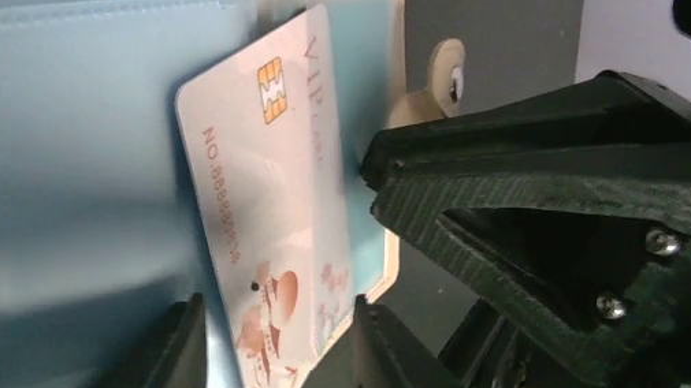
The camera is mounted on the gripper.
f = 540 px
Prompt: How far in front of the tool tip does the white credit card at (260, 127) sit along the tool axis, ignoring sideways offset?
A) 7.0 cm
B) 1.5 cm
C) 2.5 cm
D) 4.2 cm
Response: C

